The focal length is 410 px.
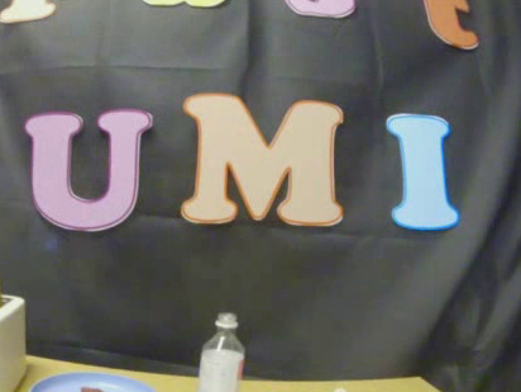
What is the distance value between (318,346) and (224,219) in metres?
0.403

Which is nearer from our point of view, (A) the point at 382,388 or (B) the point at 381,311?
(A) the point at 382,388

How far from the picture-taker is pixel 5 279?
0.837m

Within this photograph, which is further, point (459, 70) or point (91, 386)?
point (459, 70)

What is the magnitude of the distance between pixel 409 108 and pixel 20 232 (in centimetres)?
103.6

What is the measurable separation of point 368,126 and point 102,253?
73.1 centimetres

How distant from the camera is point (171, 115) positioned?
3.080 ft

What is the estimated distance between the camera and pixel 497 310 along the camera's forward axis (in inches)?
36.77

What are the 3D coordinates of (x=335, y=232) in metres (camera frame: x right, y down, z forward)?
(0.178, 0.093, 0.954)

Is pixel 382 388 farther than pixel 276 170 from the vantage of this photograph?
No

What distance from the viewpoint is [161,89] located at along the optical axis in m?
0.941

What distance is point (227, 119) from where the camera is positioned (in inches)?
37.66

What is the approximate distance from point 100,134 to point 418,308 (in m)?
0.892

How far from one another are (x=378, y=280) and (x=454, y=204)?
0.305 metres

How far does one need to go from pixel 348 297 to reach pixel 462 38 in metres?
0.951

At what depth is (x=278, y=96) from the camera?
98.2 centimetres

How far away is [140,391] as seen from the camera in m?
0.602

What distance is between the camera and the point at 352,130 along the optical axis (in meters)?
0.990

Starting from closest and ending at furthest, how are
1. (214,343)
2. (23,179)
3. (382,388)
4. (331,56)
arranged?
(214,343) < (382,388) < (23,179) < (331,56)

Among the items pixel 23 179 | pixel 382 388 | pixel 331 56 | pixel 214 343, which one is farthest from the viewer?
pixel 331 56

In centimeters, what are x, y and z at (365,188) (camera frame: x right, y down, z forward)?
(25.2, -2.5, 97.4)

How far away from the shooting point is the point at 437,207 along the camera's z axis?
3.231ft

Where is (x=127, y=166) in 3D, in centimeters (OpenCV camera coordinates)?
(-29.9, -8.0, 90.5)
